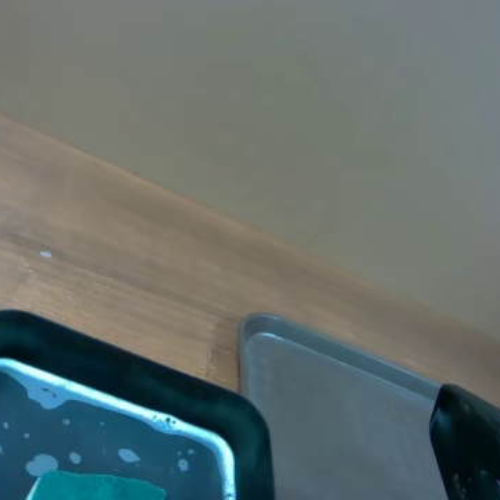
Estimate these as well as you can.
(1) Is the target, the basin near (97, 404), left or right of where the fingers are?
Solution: The basin near (97, 404)? left.
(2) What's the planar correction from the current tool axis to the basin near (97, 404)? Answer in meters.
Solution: The gripper should go 0.07 meters to the left and 0.14 meters down.
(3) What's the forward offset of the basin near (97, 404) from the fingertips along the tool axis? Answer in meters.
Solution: 0.14 meters.
